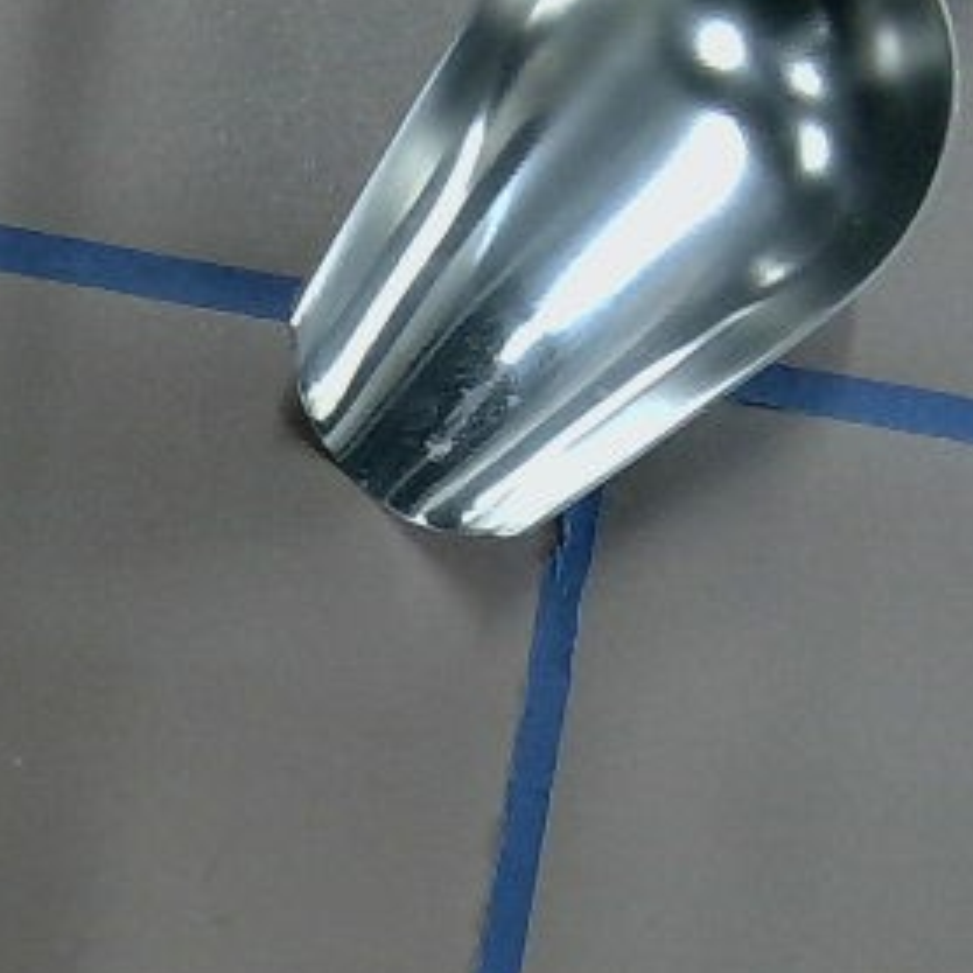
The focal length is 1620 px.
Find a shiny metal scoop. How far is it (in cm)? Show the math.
Pixel: (670, 145)
Edge pixels: (460, 39), (854, 293)
Size in pixels = sqrt((854 - 460)^2 + (293 - 39)^2) = 469 px
Actual size: about 9.6 cm
Depth = focal length * actual size / size in pixels = 1620 * 9.6 / 469 = 33.2 cm
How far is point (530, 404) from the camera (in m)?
0.345
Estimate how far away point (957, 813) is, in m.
0.368
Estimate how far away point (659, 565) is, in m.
0.366
